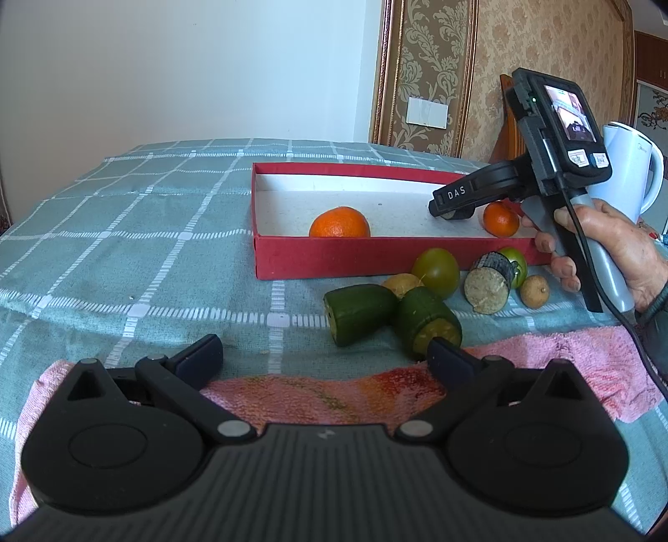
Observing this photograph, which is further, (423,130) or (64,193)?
(423,130)

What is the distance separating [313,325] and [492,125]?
132.6 centimetres

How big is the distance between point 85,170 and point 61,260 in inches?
29.26

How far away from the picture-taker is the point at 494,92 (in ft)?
3.356

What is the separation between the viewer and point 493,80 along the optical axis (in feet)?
3.243

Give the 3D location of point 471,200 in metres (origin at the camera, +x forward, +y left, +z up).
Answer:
(0.239, -0.123, 0.054)

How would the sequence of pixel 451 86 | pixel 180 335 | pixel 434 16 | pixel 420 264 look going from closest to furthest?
pixel 180 335 → pixel 420 264 → pixel 434 16 → pixel 451 86

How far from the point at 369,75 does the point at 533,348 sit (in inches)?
36.09

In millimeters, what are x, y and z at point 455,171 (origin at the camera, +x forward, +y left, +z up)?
(580, -265, 190)

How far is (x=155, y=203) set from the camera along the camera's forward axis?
0.314 meters

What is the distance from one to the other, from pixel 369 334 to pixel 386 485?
12.2cm

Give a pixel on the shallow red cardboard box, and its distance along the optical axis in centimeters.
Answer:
[317,261], 21.1 centimeters

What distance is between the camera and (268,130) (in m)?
0.864

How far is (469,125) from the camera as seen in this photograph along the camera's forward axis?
1064mm

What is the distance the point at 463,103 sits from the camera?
947mm

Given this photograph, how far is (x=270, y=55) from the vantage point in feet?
2.432

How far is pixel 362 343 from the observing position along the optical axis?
0.558ft

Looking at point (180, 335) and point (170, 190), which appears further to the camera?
point (170, 190)
